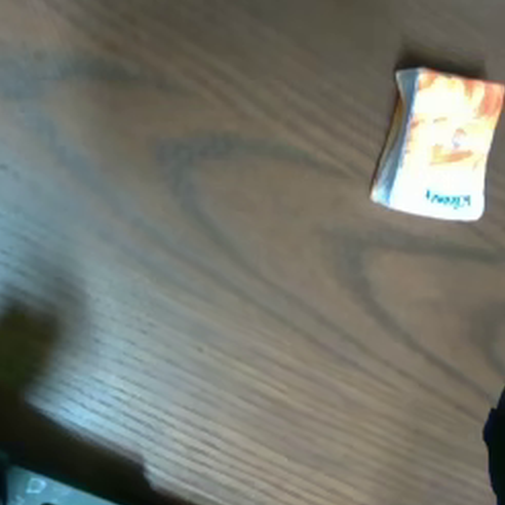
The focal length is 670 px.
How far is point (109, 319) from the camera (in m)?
0.349
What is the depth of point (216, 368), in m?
0.361
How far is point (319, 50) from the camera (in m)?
0.357
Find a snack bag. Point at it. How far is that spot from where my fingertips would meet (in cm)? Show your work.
Where the fingertips would meet: at (153, 424), depth ≈ 9.5 cm
Snack bag: at (450, 105), depth ≈ 33.6 cm
Ahead = object depth - fingertip depth = 33.6 - 9.5 = 24.1 cm
Right of the fingertips ≈ 14.8 cm
Down from the fingertips ≈ -7.6 cm
Total distance = √(ahead² + right² + down²) = √(24.1² + 14.8² + (-7.6)²) = 29.3 cm
